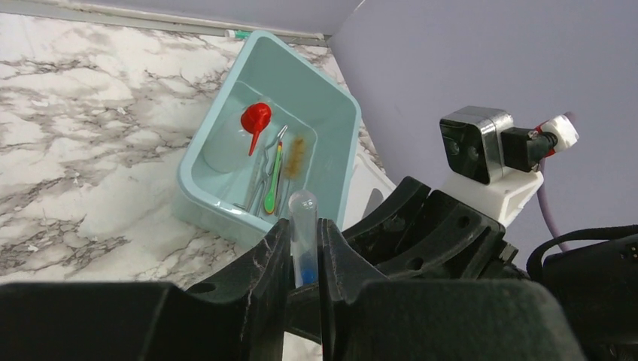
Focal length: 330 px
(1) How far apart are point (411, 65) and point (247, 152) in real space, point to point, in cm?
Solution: 45.3
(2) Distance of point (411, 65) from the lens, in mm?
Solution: 720
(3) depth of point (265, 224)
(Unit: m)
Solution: 0.366
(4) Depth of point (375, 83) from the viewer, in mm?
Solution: 792
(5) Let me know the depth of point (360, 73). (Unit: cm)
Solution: 81.8
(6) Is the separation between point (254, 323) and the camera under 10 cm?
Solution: yep
